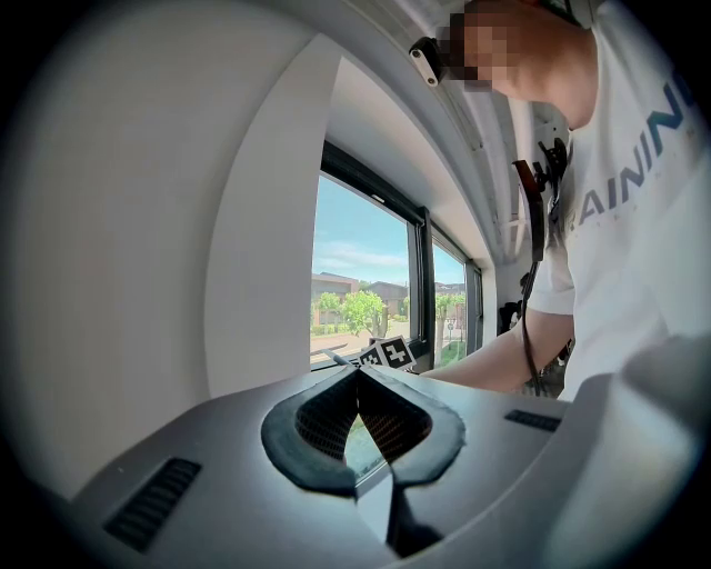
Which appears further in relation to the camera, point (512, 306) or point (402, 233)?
point (512, 306)

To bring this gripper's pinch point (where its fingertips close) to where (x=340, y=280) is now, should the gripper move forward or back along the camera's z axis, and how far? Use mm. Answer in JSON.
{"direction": "forward", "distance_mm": 572}

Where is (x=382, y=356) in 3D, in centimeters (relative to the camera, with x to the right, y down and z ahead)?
(4.6, 13.1, 28.3)

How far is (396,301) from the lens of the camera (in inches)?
36.69

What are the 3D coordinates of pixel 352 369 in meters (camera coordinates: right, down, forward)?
(-0.003, 0.054, 0.098)

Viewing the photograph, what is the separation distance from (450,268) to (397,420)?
1.842 m

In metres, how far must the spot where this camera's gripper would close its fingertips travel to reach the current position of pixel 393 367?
0.197

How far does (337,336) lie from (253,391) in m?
0.609

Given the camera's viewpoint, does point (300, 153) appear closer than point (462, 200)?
Yes

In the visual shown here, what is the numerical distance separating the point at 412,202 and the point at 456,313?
53.96 inches

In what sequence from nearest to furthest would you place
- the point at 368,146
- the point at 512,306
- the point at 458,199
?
the point at 368,146
the point at 458,199
the point at 512,306

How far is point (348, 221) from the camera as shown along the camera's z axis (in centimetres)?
72.2

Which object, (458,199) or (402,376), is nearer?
(402,376)

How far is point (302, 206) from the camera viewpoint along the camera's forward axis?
0.540 ft

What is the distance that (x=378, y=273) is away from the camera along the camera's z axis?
0.840 meters

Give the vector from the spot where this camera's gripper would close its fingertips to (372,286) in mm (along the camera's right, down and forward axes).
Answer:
(69, -38, 698)

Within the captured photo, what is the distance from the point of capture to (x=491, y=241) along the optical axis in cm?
206.9

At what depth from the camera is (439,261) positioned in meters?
1.410

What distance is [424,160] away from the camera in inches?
25.31

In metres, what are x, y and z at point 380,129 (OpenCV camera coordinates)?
(0.091, -0.587, 0.506)

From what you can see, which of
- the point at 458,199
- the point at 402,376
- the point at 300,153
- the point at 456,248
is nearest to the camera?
the point at 402,376

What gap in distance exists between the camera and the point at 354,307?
0.726 metres

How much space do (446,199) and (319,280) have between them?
0.926 m

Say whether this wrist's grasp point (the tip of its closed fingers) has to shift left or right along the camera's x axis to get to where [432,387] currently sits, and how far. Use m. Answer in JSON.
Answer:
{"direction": "right", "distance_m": 0.030}

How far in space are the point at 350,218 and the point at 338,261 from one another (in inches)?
8.61

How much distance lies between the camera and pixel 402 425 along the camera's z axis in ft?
0.210

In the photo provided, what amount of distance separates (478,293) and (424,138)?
2.985 m
